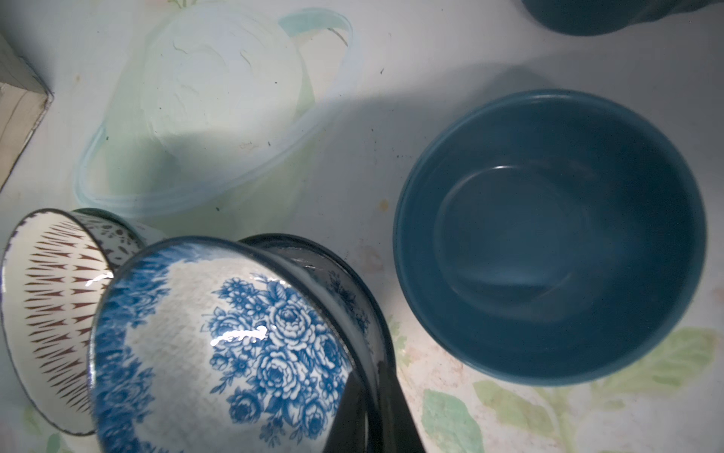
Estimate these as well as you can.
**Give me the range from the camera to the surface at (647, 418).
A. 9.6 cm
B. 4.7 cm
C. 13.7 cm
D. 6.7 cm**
C.

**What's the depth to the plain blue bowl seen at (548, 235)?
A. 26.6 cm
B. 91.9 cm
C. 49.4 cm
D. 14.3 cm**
D.

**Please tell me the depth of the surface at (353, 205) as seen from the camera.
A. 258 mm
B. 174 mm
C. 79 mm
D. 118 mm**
B.

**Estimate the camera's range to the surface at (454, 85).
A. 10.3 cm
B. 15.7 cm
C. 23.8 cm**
B.

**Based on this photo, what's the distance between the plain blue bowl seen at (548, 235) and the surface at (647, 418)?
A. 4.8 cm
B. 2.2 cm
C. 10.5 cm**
C.

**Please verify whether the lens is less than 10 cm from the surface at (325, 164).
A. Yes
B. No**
B.

